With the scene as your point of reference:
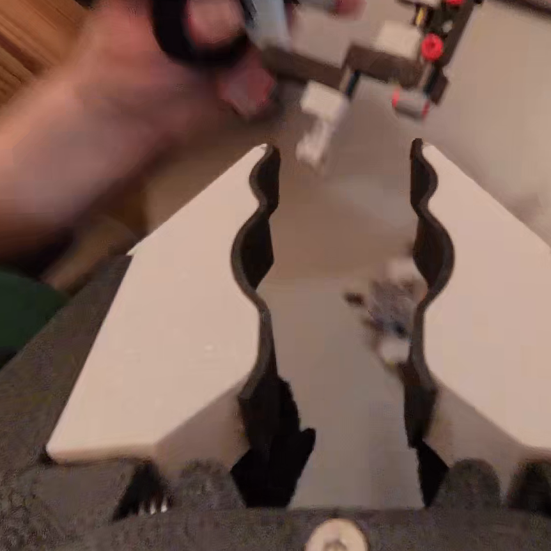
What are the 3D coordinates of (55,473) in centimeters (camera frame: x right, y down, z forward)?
(-2.4, 2.2, 6.8)

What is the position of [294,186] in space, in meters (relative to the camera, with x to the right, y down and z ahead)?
(0.013, -0.050, 0.276)

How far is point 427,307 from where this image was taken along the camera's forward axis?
8.2cm

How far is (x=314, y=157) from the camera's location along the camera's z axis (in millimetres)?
154

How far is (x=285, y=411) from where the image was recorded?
228mm

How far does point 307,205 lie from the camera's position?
265mm

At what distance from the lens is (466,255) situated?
8.9cm

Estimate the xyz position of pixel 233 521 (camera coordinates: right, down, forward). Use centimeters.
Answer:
(-0.3, 2.4, 5.7)

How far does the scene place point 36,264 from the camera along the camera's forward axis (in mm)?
461

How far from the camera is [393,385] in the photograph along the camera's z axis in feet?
0.673

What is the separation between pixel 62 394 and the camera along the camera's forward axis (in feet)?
0.249

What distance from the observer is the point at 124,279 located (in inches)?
3.64
